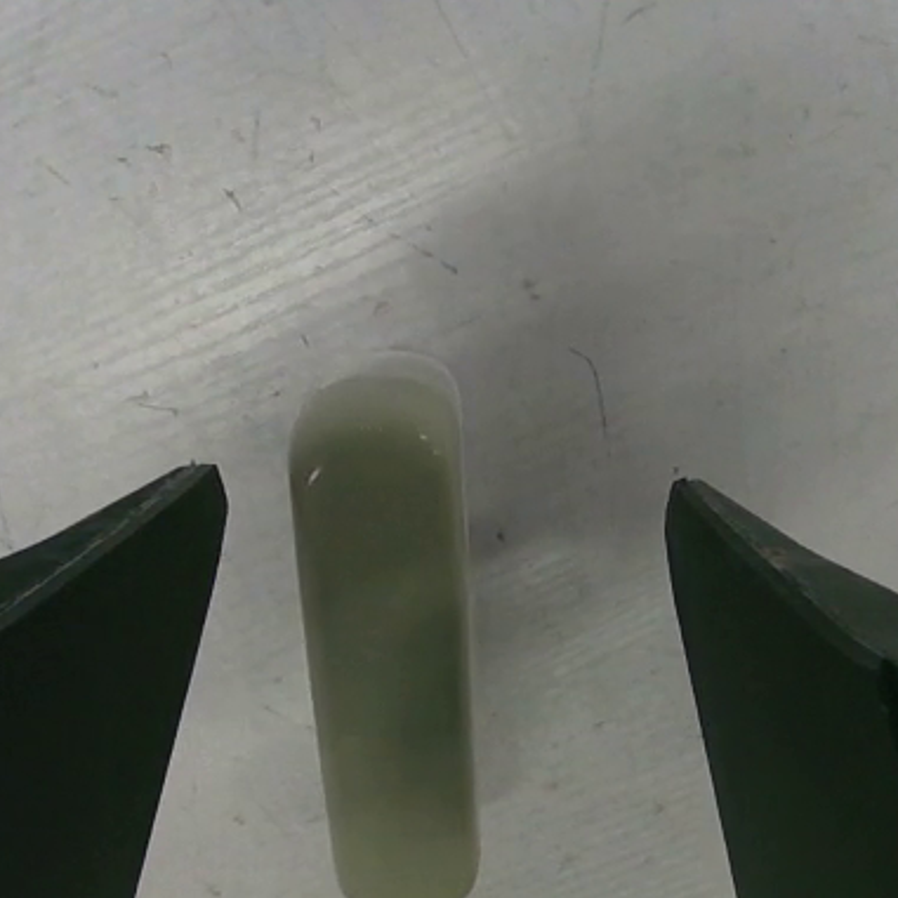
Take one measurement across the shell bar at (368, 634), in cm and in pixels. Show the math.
Actual size ≈ 2.8 cm
Edge pixels: (306, 638), (471, 630)
Size in pixels = sqrt((471 - 306)^2 + (638 - 630)^2) = 165 px
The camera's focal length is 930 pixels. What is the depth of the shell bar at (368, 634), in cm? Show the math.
Depth = focal length * actual size / size in pixels = 930 * 2.8 / 165 = 15.8 cm
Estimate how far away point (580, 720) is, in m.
0.207
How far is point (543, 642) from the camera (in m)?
0.204
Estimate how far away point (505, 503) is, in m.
0.200
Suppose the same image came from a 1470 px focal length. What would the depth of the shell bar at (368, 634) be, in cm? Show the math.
Depth = focal length * actual size / size in pixels = 1470 * 2.8 / 165 = 24.9 cm
